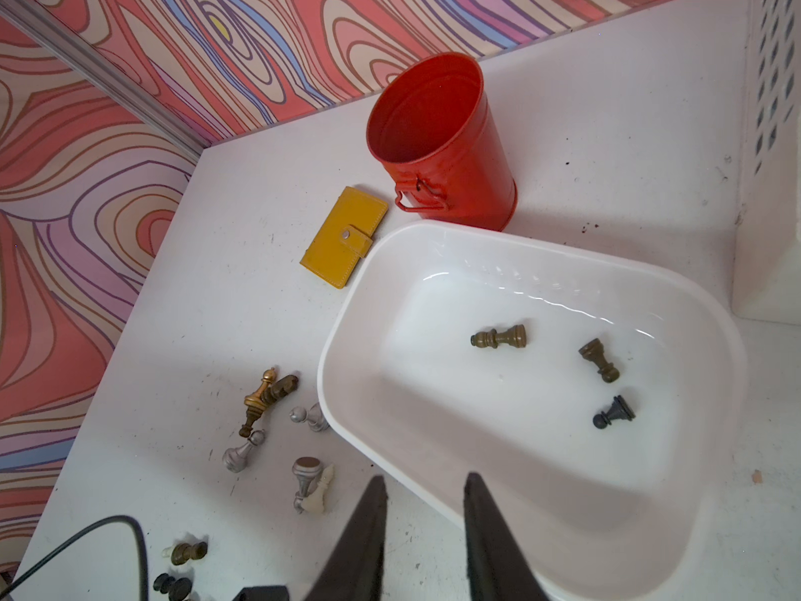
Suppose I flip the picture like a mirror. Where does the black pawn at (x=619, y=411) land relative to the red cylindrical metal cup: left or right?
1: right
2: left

2

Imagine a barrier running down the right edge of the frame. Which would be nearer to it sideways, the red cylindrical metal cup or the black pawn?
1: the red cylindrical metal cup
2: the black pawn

2

